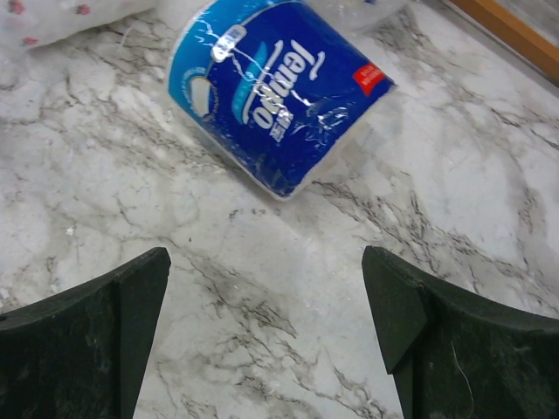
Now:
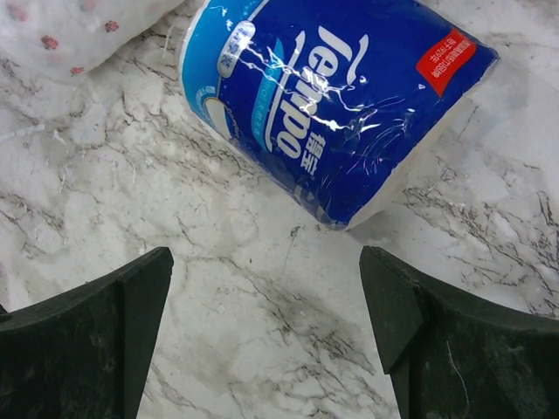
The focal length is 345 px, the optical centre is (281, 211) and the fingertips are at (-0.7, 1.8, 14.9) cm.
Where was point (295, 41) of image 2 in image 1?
[274, 46]
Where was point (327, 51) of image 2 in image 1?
[298, 56]
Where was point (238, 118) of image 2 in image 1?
[221, 96]
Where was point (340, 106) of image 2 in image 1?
[305, 93]
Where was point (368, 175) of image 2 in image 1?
[320, 143]
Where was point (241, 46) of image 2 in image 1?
[234, 41]
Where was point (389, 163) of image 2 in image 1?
[335, 136]
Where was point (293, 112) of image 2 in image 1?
[270, 93]
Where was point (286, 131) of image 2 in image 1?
[262, 107]
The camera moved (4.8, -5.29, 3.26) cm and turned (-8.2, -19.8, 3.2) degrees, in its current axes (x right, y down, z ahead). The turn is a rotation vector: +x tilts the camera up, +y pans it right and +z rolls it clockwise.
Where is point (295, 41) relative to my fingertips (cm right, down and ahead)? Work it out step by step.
Same point in image 1: (274, 46)
Lens distortion: small
Corrected for the turn = (274, 46) rotated by (8.2, 19.8, -3.2) degrees = (390, -34)
Parallax in x = 390 - 295 = 95 px
Pixels from centre = 390 - 281 = 109 px
Depth = (focal length * move right - pixels from centre * move ahead) / parallax = (345 * 4.8 - 109 * 3.26) / 95 = (1656 - 355.34) / 95 = 1300.66 / 95 = 13.7 cm
Right of the camera = (x - centre x) * depth / focal length = (295 - 281) * 13.7 / 345 = 0.6 cm
Down from the camera = (y - centre y) * depth / focal length = (41 - 211) * 13.7 / 345 = -6.8 cm
From the fingertips = (right, down, depth) - fingertips = (0.6, -6.8, 13.7) - (-0.7, 1.8, 14.9) = (1.3, -8.6, -1.2) cm
Is that point where the fingertips would close? no
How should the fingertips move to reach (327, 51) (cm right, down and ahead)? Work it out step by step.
Same point in image 1: (298, 56)
Lens distortion: small
Corrected for the turn = (298, 56) rotated by (8.2, 19.8, -3.2) degrees = (420, -29)
Parallax in x = 420 - 327 = 93 px
Pixels from centre = 420 - 281 = 139 px
Depth = (focal length * move right - pixels from centre * move ahead) / parallax = (345 * 4.8 - 139 * 3.26) / 93 = (1656 - 453.14) / 93 = 1202.86 / 93 = 12.9 cm
Right of the camera = (x - centre x) * depth / focal length = (327 - 281) * 12.9 / 345 = 1.7 cm
Down from the camera = (y - centre y) * depth / focal length = (51 - 211) * 12.9 / 345 = -6.0 cm
From the fingertips = (right, down, depth) - fingertips = (1.7, -6.0, 12.9) - (-0.7, 1.8, 14.9) = (2.4, -7.8, -2.0) cm
Is that point where the fingertips would close? no
